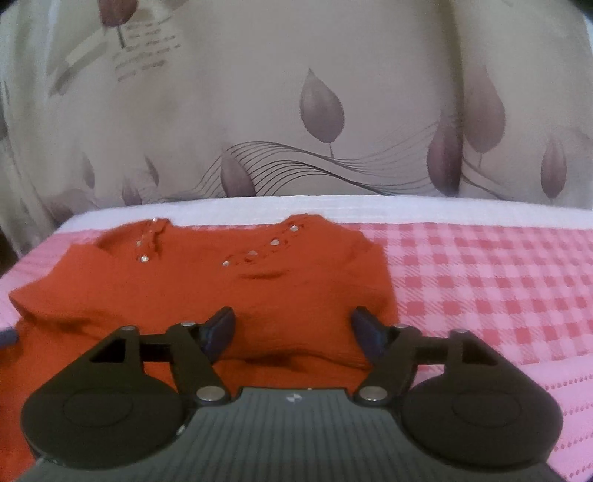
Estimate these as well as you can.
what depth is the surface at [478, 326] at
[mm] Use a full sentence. The distance from the camera to the surface at [478, 326] is 141 mm.
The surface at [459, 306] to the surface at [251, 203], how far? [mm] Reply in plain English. Straight-line distance, the surface at [459, 306] to the surface at [251, 203]: 276 mm.
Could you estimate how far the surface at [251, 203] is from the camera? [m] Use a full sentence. The surface at [251, 203] lies at roughly 0.357 m from the camera.
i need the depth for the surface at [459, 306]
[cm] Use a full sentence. The distance between the lens and the surface at [459, 306] is 15.9 cm.
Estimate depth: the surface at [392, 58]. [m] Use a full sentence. Measured from the camera, the surface at [392, 58] is 0.229 m away.
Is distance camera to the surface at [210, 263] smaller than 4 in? no
